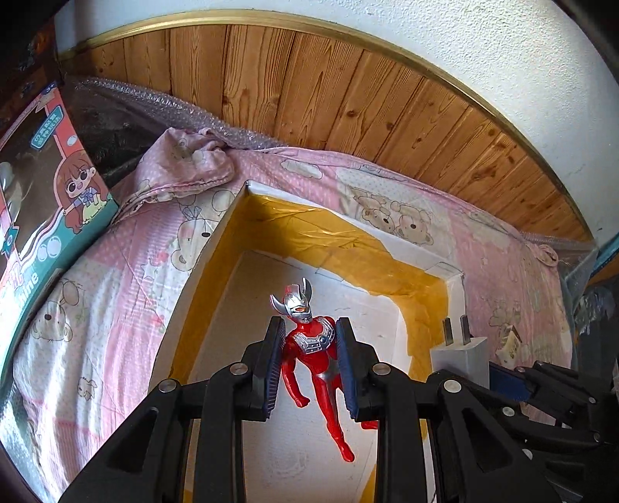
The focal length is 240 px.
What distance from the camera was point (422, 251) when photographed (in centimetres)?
20.2

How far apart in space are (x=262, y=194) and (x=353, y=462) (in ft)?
1.009

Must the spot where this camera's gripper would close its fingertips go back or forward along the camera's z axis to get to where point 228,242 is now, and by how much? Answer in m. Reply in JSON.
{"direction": "forward", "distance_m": 0.068}

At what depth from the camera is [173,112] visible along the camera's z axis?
0.903 feet

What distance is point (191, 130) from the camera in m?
0.302

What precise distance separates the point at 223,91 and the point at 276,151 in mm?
142

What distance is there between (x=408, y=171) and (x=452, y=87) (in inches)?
7.52

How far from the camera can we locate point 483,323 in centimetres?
33.7

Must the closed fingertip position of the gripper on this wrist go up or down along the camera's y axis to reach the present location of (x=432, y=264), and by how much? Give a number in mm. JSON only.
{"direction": "up", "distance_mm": 33}

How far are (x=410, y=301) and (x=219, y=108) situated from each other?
0.402 meters

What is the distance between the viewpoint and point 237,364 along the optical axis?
0.081 m

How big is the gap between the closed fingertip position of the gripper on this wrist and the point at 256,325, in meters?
0.137

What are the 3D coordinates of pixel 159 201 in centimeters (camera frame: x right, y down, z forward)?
(-18.2, -7.5, 24.3)

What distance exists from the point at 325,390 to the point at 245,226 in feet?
0.568

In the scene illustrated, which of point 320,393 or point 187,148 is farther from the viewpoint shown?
point 187,148

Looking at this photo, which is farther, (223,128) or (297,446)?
(223,128)

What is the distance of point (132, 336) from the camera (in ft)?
0.684

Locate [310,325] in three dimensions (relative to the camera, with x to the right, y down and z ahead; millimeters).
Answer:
(1, 32, 115)

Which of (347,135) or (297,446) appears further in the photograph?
(347,135)

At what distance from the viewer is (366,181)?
15.01 inches

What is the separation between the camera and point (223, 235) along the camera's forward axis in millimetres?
178

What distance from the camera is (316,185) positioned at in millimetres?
354

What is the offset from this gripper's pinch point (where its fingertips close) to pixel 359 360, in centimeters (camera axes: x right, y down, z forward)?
(2.0, 0.4, -4.3)

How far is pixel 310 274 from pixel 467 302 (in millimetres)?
285

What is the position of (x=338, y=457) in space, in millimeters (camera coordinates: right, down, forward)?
(34, 227, 205)

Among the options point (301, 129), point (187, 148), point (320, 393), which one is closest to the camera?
point (320, 393)

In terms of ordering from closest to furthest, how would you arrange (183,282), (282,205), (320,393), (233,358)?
(320,393) < (282,205) < (233,358) < (183,282)
